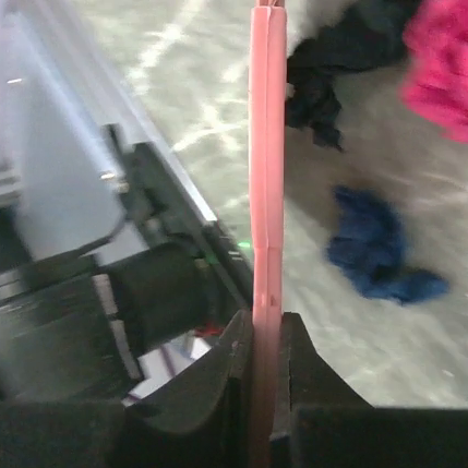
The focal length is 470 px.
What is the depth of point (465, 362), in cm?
21.7
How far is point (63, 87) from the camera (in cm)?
38.9
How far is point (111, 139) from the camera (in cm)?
33.5
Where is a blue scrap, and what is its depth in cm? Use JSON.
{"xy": [366, 253], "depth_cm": 22.1}
